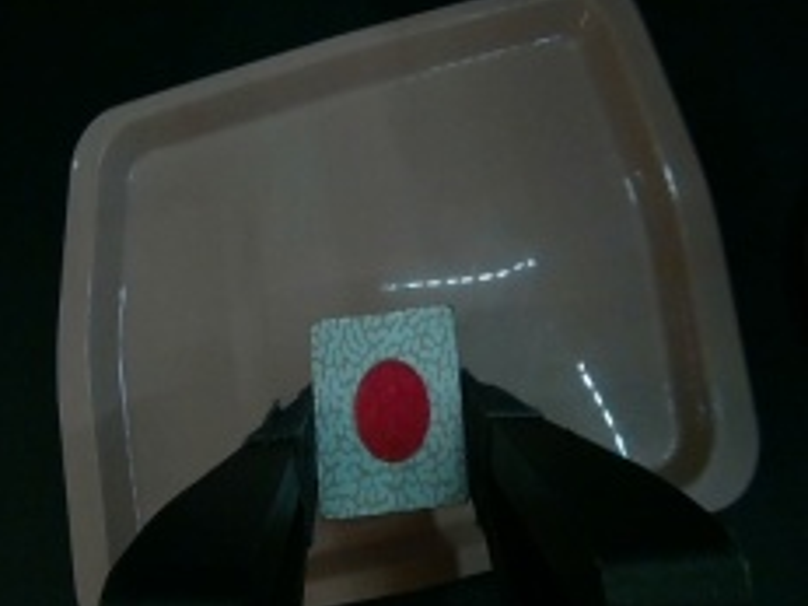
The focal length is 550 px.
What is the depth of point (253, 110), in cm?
21.5
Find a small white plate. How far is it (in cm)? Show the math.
Location: (522, 162)
Endpoints: (62, 349), (716, 229)
Span in the image = sqrt((716 - 62)^2 + (349 - 229)^2) = 665 px
Actual span ≈ 22.3 cm
Depth = focal length * actual span / span in the image = 550 * 22.3 / 665 = 18.4 cm
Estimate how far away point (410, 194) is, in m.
0.20
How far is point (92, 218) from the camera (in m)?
0.20
